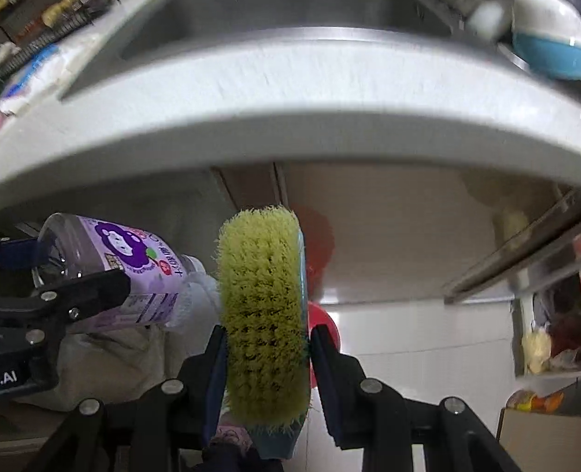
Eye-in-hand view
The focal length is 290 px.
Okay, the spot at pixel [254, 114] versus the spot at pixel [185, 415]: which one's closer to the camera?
the spot at pixel [185, 415]
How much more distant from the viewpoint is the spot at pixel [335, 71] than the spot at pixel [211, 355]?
102 millimetres
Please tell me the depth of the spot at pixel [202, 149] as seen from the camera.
207 millimetres
